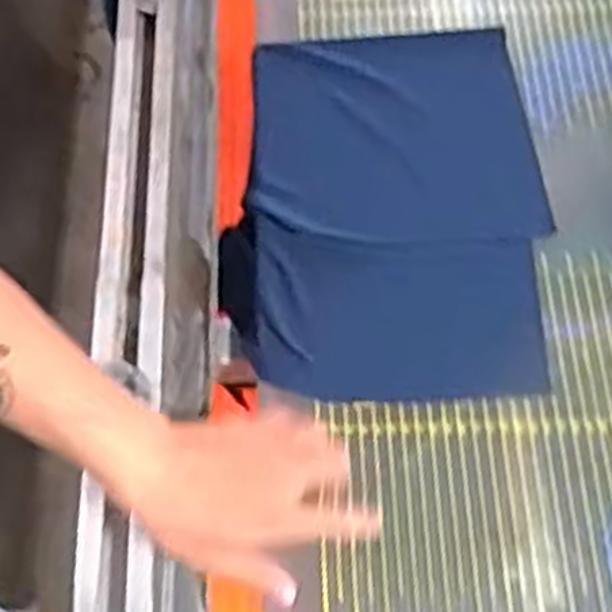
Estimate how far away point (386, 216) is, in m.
0.817
